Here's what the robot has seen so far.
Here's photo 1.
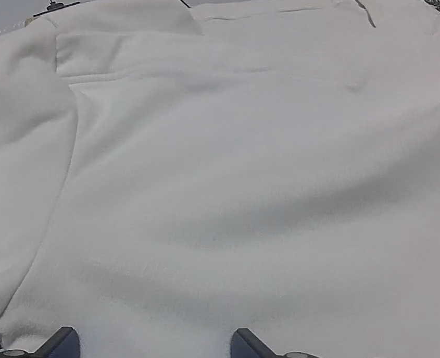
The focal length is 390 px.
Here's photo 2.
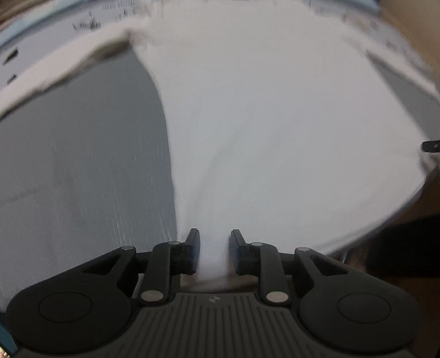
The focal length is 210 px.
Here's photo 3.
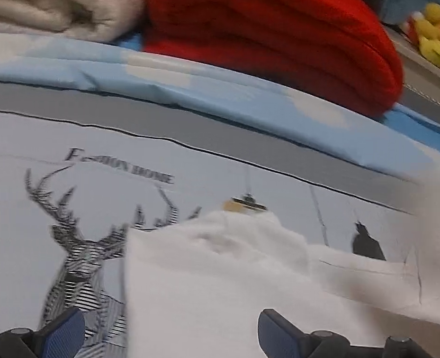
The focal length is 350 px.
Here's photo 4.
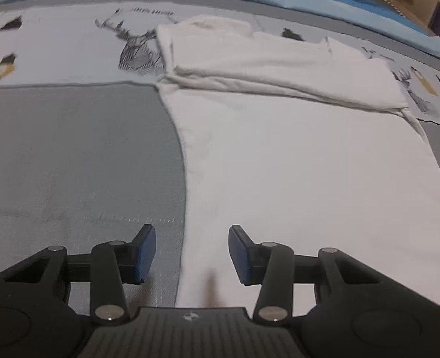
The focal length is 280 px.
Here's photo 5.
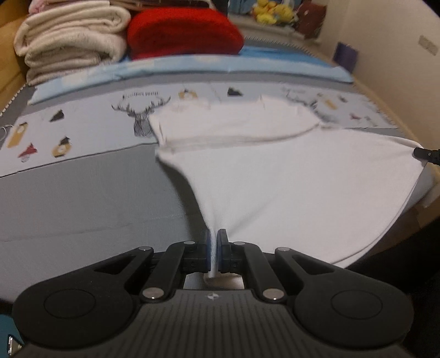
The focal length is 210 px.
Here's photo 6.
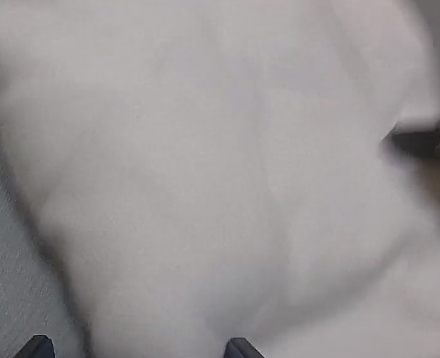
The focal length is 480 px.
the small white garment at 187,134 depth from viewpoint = 6.6 inches
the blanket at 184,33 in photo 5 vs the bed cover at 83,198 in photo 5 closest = the bed cover
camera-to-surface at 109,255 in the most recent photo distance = 5.7 inches
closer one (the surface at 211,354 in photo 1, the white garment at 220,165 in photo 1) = the surface at 211,354 in photo 1
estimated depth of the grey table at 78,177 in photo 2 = 6.0 inches
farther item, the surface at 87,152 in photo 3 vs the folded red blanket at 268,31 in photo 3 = the folded red blanket at 268,31 in photo 3
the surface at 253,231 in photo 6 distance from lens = 6.4 inches
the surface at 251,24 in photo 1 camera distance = 9.5 inches
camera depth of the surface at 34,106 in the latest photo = 6.1 inches
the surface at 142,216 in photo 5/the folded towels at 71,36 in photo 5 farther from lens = the folded towels at 71,36 in photo 5
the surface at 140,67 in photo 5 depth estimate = 28.1 inches
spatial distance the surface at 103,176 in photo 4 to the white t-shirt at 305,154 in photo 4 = 9.2 inches
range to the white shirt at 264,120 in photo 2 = 7.6 inches
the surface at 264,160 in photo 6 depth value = 7.2 inches
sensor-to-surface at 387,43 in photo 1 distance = 10.2 inches
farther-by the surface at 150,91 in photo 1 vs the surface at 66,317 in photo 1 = 2.8 inches
